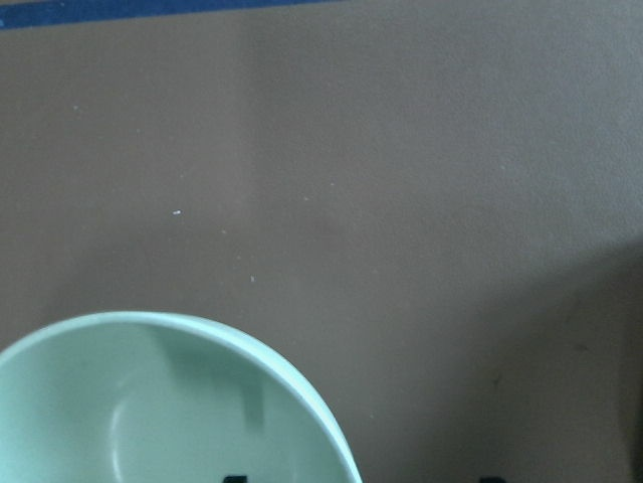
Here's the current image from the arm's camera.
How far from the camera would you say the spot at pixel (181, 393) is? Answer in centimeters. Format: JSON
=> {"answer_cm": 18.1}
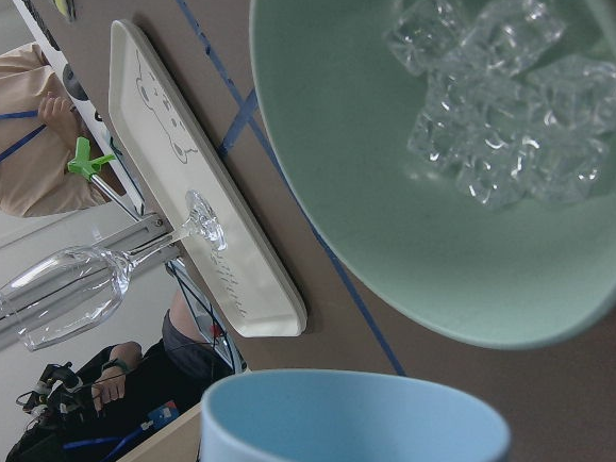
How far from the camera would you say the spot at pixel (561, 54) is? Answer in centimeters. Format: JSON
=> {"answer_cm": 14.5}
